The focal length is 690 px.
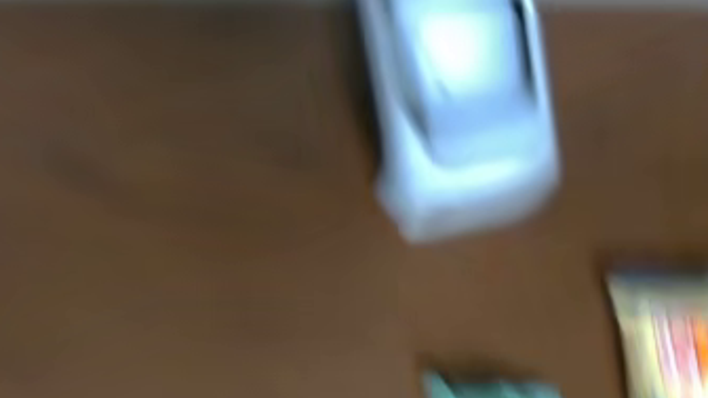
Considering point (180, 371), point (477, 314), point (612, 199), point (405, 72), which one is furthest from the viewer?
point (612, 199)

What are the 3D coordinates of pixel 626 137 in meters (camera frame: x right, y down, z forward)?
(0.175, -0.039, 0.426)

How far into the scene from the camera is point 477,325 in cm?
37.8

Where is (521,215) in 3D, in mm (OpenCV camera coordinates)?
(100, 10, 400)

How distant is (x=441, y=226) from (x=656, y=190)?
0.148 meters

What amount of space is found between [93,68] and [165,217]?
0.283ft

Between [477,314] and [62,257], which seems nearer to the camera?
[62,257]

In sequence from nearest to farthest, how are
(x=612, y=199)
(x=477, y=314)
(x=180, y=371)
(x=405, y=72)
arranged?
(x=405, y=72) < (x=180, y=371) < (x=477, y=314) < (x=612, y=199)

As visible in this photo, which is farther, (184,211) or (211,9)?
(211,9)

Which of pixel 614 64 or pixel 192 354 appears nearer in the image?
pixel 192 354

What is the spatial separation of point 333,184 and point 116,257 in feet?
0.382

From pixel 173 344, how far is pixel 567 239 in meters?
0.230

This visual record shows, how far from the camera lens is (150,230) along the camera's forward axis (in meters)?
0.360

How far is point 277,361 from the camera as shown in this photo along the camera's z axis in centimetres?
35.4

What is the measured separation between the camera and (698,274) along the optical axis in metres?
0.411

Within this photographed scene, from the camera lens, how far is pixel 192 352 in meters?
0.348

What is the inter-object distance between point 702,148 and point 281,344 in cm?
30.1

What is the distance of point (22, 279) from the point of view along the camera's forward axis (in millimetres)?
343

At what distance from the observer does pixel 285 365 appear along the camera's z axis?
35.4 centimetres

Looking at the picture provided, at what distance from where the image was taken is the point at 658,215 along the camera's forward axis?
41.6cm

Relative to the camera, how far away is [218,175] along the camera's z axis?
0.373 m

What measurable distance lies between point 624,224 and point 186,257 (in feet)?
0.848

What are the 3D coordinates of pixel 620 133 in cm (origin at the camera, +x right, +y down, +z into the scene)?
(17.1, -4.2, 42.6)
